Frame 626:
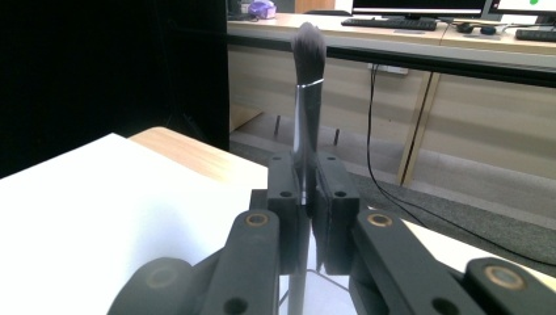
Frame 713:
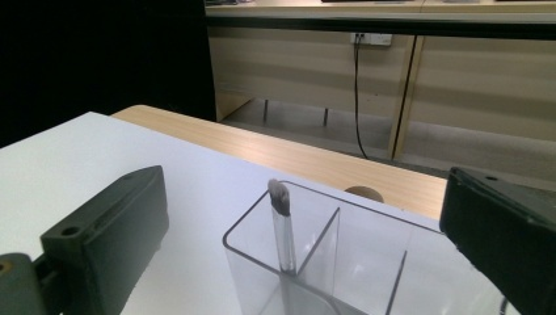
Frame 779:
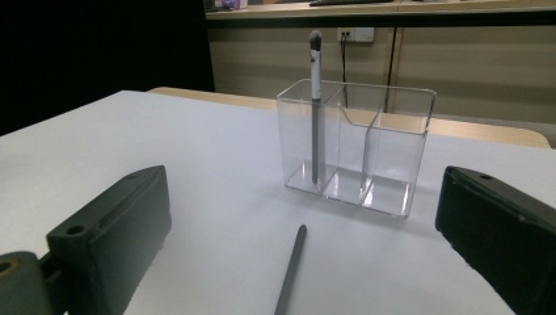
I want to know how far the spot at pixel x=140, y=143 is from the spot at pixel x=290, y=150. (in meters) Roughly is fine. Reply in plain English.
Around 0.3m, point to point.
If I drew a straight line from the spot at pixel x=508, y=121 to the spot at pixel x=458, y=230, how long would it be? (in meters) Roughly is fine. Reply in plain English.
Just about 1.6m.
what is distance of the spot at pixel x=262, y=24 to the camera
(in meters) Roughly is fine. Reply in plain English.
It's roughly 1.2m from the lens.
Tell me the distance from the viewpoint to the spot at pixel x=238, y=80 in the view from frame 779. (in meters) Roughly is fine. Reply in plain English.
Depth: 1.8m.
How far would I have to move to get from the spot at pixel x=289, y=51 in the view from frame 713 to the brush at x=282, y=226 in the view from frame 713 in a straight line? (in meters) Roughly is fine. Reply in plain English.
Just about 1.5m.
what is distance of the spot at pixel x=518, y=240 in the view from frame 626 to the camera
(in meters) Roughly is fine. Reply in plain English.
Its depth is about 1.2m.
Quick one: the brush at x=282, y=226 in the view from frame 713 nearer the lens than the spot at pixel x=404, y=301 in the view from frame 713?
Yep.
